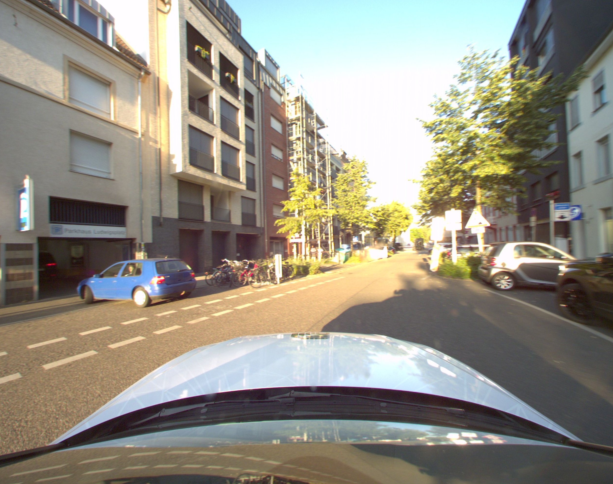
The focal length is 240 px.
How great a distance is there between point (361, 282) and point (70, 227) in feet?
38.7

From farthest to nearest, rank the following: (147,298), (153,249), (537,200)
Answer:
(537,200)
(153,249)
(147,298)

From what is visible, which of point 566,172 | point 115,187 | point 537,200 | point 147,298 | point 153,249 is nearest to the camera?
point 147,298

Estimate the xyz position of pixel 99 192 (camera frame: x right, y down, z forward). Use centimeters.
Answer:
(-884, -211, 1014)

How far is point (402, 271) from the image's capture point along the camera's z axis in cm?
1364

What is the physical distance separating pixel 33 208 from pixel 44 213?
126 cm

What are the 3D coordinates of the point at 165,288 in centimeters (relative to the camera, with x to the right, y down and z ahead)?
(-420, 137, 705)

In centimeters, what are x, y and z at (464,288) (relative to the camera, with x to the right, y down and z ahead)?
(529, 153, 790)

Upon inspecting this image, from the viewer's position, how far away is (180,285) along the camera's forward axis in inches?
295

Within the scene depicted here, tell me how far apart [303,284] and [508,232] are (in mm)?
27033

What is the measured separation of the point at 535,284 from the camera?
726 cm

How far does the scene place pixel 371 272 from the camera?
13.8 m

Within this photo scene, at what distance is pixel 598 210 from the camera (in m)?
11.9

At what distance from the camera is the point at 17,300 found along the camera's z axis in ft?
26.3

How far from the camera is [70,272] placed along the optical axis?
14169 millimetres

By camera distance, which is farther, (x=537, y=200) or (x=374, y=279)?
(x=537, y=200)

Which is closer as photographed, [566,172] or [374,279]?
[374,279]

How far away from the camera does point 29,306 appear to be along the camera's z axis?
7.60 metres

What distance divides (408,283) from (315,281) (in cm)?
404

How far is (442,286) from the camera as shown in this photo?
8.35 meters

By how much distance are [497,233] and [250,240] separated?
30.4 meters

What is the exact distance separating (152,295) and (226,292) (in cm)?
260

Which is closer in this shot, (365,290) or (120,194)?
(365,290)
